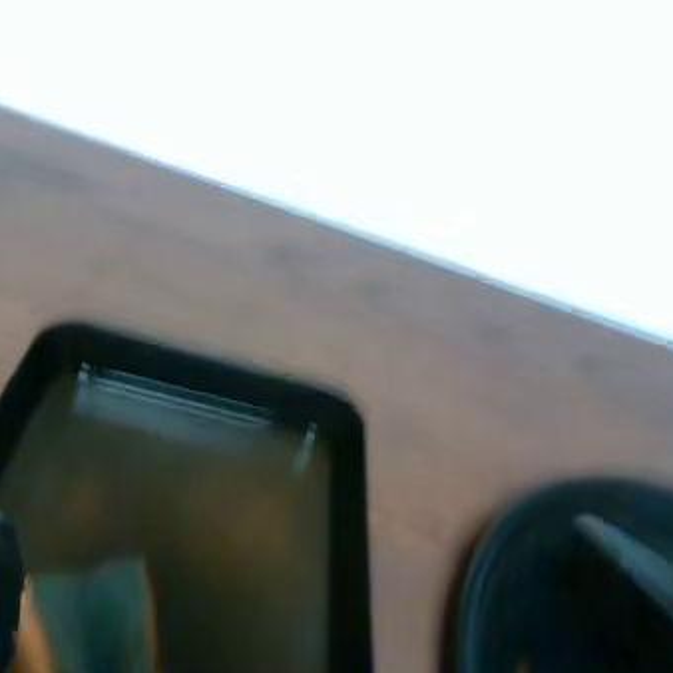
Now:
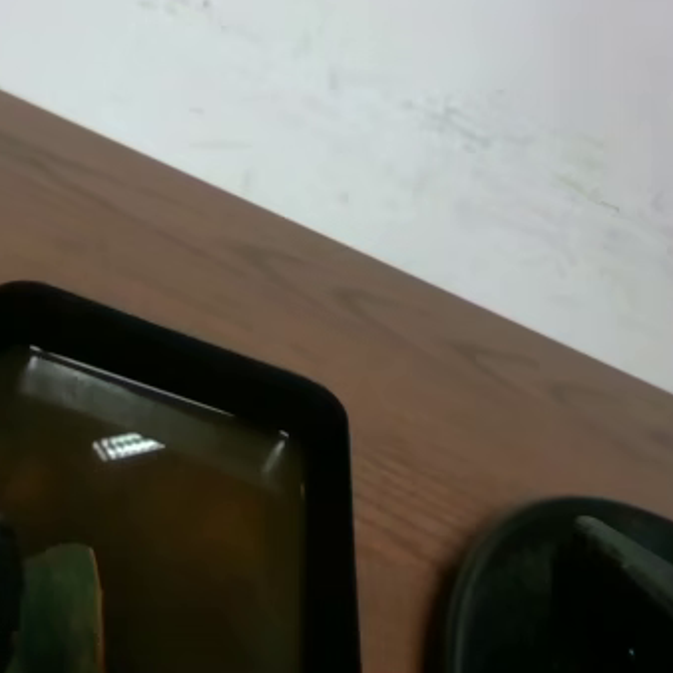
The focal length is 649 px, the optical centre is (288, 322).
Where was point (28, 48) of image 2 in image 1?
[53, 77]
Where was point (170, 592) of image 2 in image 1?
[212, 586]
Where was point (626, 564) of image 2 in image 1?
on the gripper
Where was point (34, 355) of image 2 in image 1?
[85, 373]
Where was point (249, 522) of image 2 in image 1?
[280, 519]
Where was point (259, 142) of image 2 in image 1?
[276, 145]
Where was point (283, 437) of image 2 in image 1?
[308, 438]
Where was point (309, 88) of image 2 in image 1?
[319, 91]
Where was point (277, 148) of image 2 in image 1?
[293, 150]
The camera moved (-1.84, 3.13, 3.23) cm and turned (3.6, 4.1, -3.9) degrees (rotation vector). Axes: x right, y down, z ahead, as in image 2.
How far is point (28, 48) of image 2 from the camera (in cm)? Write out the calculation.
In image 1: (53, 77)
Lens distortion: small
Without the rotation = (53, 77) rotated by (-3.6, -4.1, 3.9) degrees = (21, 100)
Shift in y = 100 - 48 = 52 px
Pixels from centre = 100 - 322 = -222 px
Depth = (focal length · move down - pixels from centre · move ahead) / shift = (649 · 3.13 - (-222) · 3.23) / 52 = (2031.37 - (-717.06)) / 52 = 2748.43 / 52 = 52.9 cm
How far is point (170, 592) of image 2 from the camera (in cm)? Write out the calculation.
In image 1: (212, 586)
Lens distortion: small
Without the rotation = (212, 586) rotated by (-3.6, -4.1, 3.9) degrees = (142, 631)
Shift in y = 631 - 592 = 39 px
Pixels from centre = 631 - 322 = 309 px
Depth = (focal length · move down - pixels from centre · move ahead) / shift = (649 · 3.13 - 309 · 3.23) / 39 = (2031.37 - 998.07) / 39 = 1033.3 / 39 = 26.5 cm
